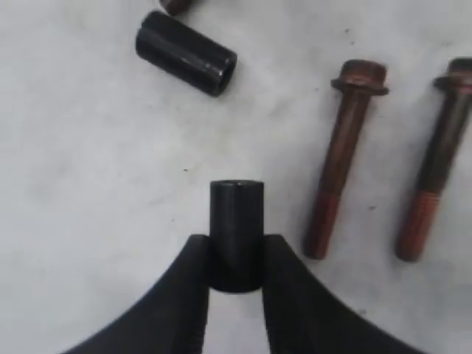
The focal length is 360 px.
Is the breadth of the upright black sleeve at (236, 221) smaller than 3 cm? yes
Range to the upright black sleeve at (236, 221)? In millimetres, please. Depth: 111 mm.
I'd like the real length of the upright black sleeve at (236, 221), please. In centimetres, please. Looks like 3.4 cm.
